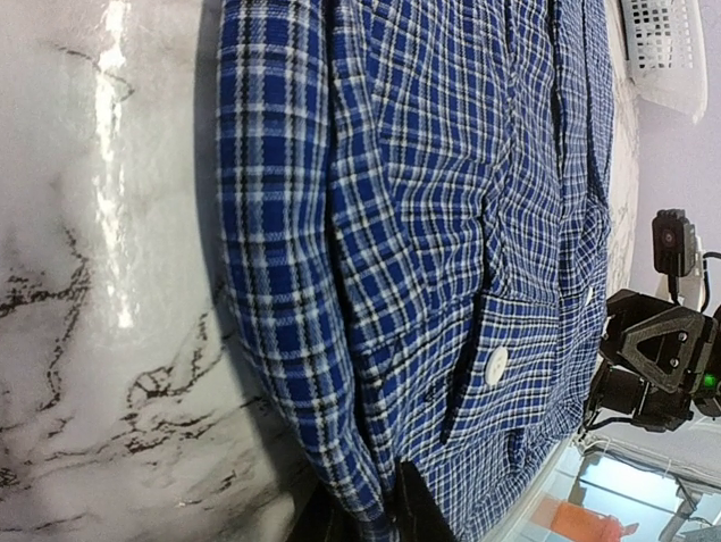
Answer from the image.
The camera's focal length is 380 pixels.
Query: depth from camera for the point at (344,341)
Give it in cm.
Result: 7.1 cm
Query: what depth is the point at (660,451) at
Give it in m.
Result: 0.556 m
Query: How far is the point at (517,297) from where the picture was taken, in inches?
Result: 4.6 in
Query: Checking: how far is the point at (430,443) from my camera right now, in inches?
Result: 4.1 in
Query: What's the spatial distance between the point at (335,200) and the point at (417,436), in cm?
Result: 6.9 cm
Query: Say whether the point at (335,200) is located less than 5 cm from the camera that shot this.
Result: Nope
